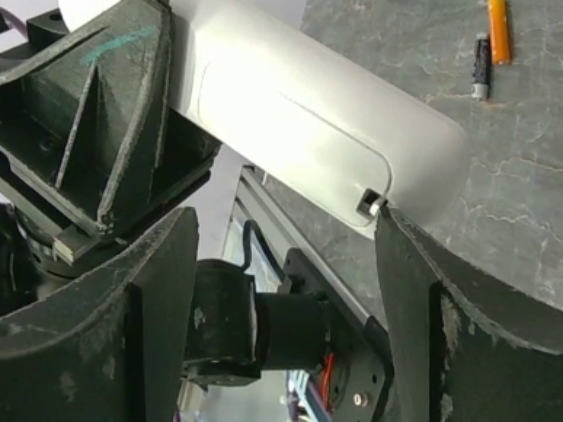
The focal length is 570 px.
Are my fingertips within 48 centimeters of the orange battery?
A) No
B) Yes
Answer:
B)
